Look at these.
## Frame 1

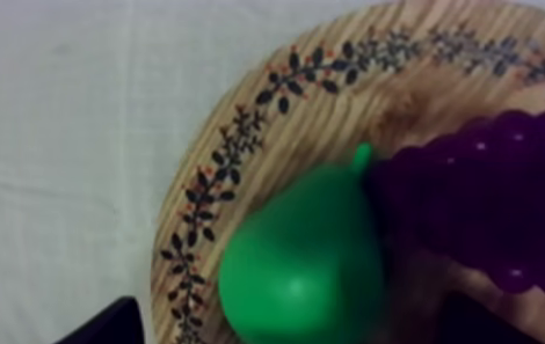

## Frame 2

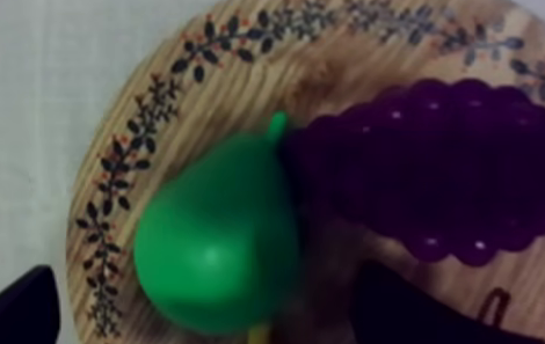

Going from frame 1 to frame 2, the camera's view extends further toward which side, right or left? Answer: right
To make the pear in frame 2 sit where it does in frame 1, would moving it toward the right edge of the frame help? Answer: yes
